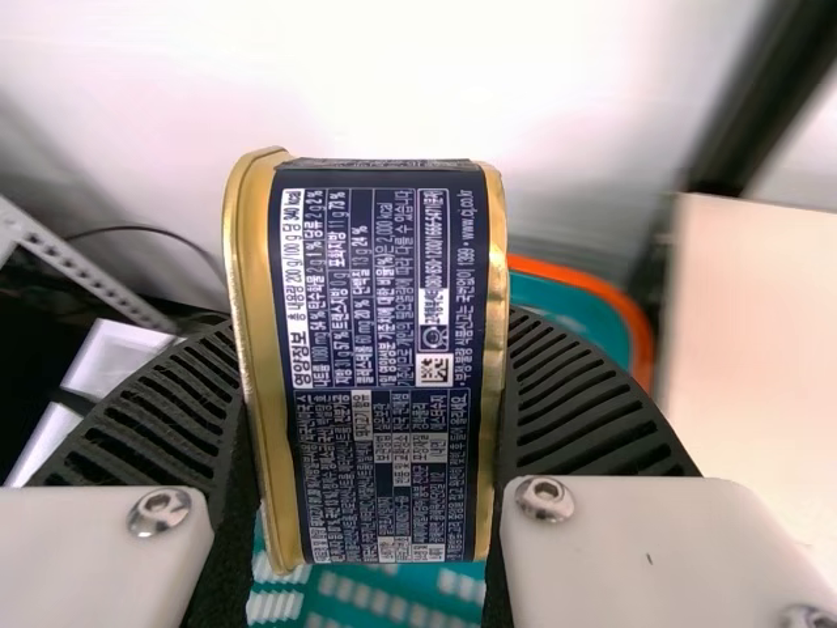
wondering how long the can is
about 8.4 centimeters
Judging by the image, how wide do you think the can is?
about 4.8 centimeters
